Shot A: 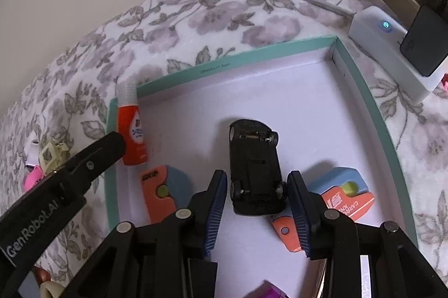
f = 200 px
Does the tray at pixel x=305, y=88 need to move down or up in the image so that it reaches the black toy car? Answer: Down.
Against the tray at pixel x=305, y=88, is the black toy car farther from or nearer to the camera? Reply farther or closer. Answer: Closer.
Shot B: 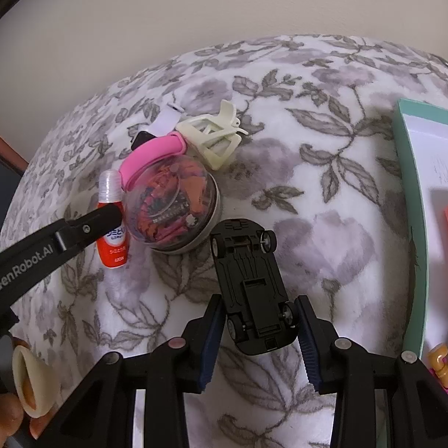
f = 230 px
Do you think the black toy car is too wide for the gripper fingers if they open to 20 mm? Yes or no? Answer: Yes.
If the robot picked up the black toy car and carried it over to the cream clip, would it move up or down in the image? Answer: Up.
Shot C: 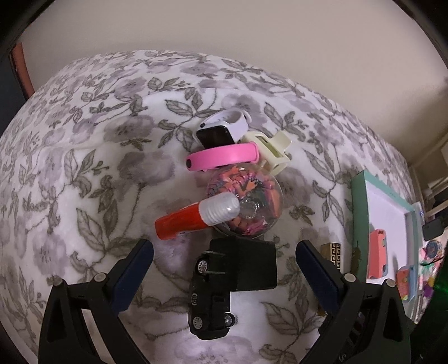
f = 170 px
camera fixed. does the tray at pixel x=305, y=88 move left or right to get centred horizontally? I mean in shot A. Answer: Left.
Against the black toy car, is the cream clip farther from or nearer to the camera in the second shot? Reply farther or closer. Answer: Farther.
